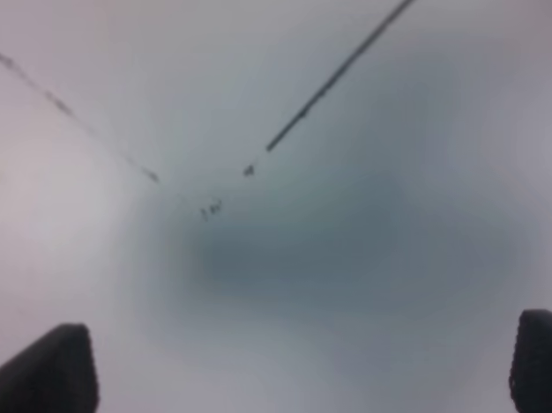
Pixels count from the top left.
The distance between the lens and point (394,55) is 9.0 inches.
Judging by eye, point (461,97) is 9.3 inches from the camera.
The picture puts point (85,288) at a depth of 8.6 inches.
